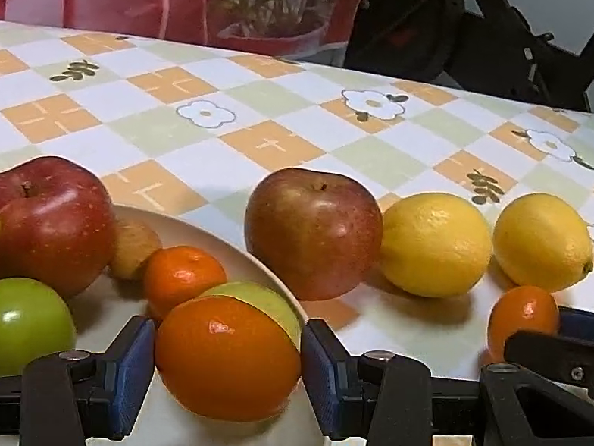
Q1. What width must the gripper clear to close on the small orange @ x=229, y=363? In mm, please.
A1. About 39 mm across.

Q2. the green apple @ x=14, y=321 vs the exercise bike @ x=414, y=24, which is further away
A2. Farther: the exercise bike

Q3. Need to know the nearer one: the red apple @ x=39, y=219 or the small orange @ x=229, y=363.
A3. The small orange is nearer.

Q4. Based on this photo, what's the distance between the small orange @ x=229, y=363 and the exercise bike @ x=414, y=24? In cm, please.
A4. Straight line: 138.9 cm.

